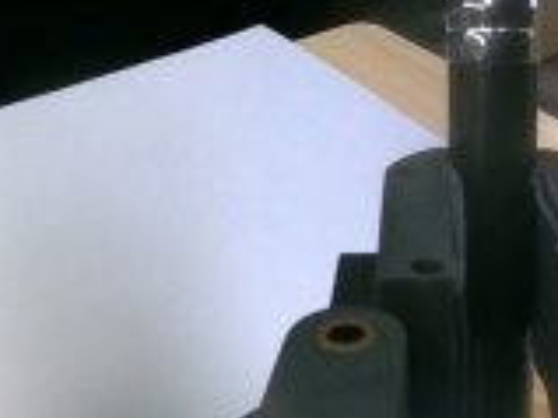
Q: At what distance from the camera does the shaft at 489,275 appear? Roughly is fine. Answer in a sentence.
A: From the lens, the shaft at 489,275 is about 9 cm away.
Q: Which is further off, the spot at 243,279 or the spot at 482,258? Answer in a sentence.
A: When the spot at 243,279 and the spot at 482,258 are compared by camera distance, the farther is the spot at 243,279.
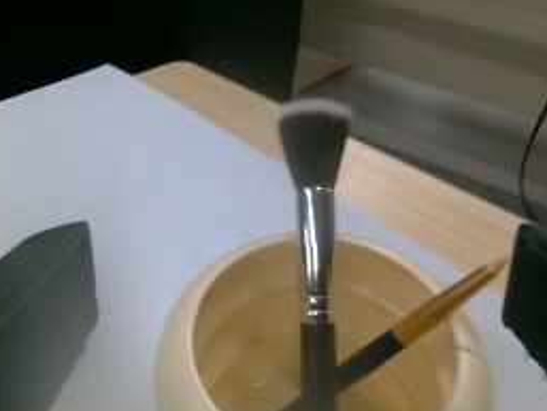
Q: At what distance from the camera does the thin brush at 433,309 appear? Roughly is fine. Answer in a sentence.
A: From the lens, the thin brush at 433,309 is about 14 cm away.
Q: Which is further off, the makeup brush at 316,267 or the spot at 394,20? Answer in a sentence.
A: When the makeup brush at 316,267 and the spot at 394,20 are compared by camera distance, the farther is the spot at 394,20.
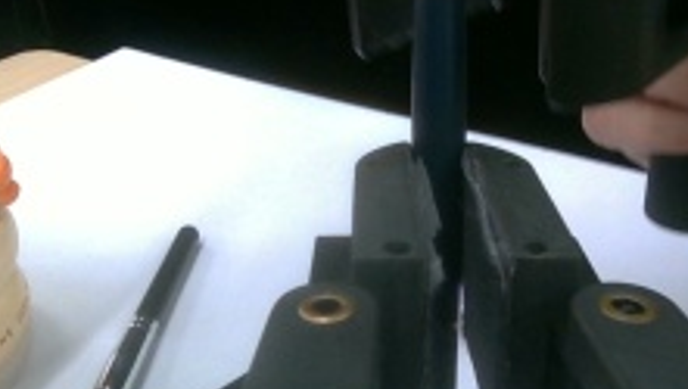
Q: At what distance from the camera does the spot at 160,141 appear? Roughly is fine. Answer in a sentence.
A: From the lens, the spot at 160,141 is about 47 cm away.
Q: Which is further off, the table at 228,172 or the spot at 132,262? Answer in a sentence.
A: When the table at 228,172 and the spot at 132,262 are compared by camera distance, the farther is the table at 228,172.
